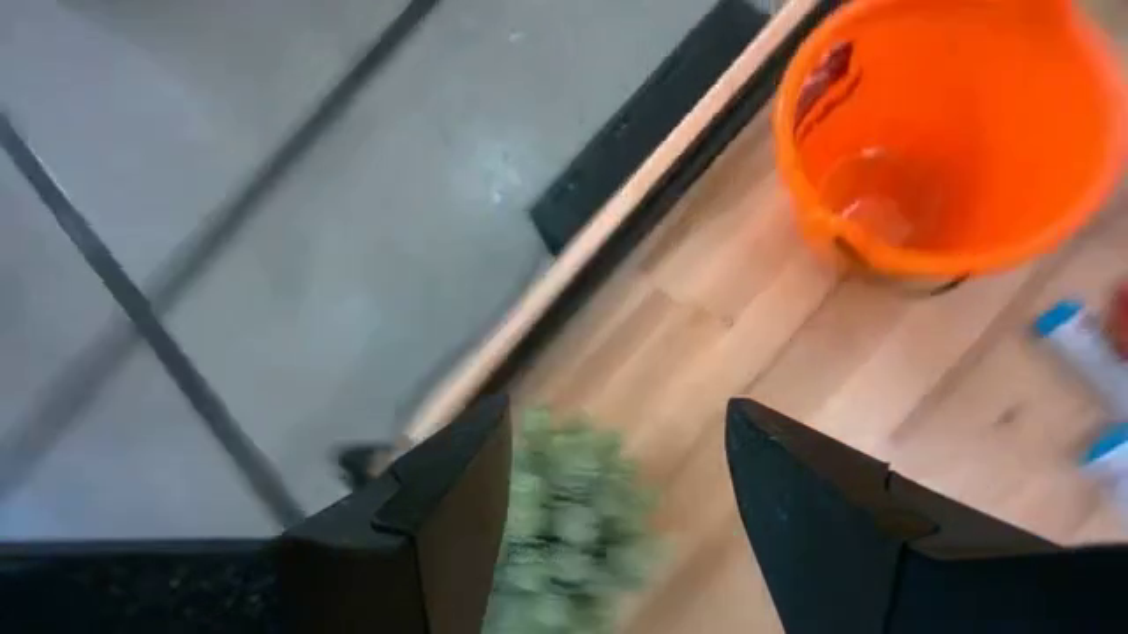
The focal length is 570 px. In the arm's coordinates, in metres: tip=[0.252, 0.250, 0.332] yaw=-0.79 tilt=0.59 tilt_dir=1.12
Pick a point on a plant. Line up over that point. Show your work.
Plant: pixel (577, 546)
Going straight down, the gripper lands at: (683, 436)
Error right in the image ≈ -0.055 m
Error up in the image ≈ -0.060 m
Image right, in the arm's axes = (cos(yaw), sin(yaw)) = (cos(-0.79), sin(-0.79)) = (0.704, -0.710)
Image up, in the arm's axes = (-sin(yaw), cos(yaw)) = (0.710, 0.704)
Move = error right × image right + error up × image up = -0.055 × (0.704, -0.710) + (-0.060) × (0.710, 0.704) = (-0.081, -0.003) m
Target = tip + move = (0.252, 0.250) + (-0.081, -0.003) = (0.171, 0.247) m
Distance to move = √((-0.081)² + (-0.003)²) = 0.081 m
Already lined up (within 0.02 m)? 0.081 ≥ 0.02, so no
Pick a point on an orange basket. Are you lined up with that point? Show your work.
Orange basket: pixel (949, 120)
Going straight down, the gripper lands at: (683, 436)
Error right in the image ≈ 0.186 m
Error up in the image ≈ 0.206 m
Image right, in the arm's axes = (cos(yaw), sin(yaw)) = (cos(-0.79), sin(-0.79)) = (0.704, -0.710)
Image up, in the arm's axes = (-sin(yaw), cos(yaw)) = (0.710, 0.704)
Move = error right × image right + error up × image up = 0.186 × (0.704, -0.710) + 0.206 × (0.710, 0.704) = (0.277, 0.013) m
Target = tip + move = (0.252, 0.250) + (0.277, 0.013) = (0.529, 0.263) m
Distance to move = √(0.277² + 0.013²) = 0.277 m
Lined up (within 0.02 m)? 0.277 ≥ 0.02, so no
